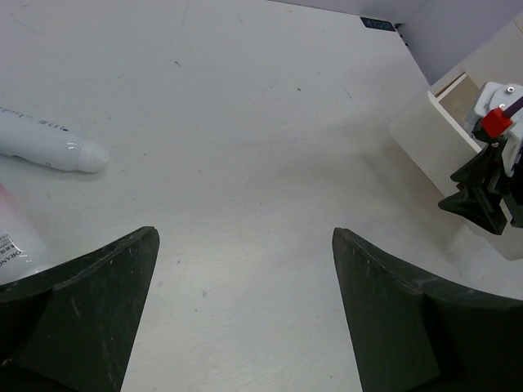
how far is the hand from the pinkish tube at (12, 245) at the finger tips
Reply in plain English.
The distance separating the pinkish tube at (12, 245) from the fingertips is 9.0in.
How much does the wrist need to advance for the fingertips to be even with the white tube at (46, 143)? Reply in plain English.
The forward distance from the fingertips along the gripper's axis to the white tube at (46, 143) is 6.2in.
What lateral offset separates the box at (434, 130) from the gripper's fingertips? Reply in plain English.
The TCP must translate sideways to align with the box at (434, 130), by 9.3in right.
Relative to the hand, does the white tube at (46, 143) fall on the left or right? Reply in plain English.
With the gripper as reference, the white tube at (46, 143) sits to the left.
